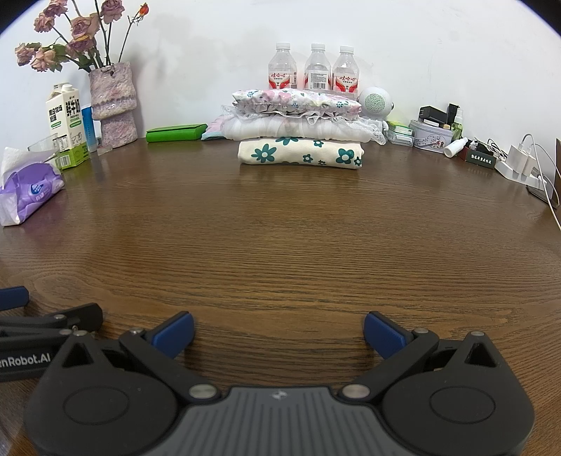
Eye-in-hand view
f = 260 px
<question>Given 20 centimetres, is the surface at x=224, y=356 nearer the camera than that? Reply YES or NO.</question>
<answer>YES</answer>
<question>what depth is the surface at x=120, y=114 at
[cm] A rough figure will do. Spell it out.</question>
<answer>fifty-two centimetres</answer>
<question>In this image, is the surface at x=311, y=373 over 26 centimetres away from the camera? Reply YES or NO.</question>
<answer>NO</answer>
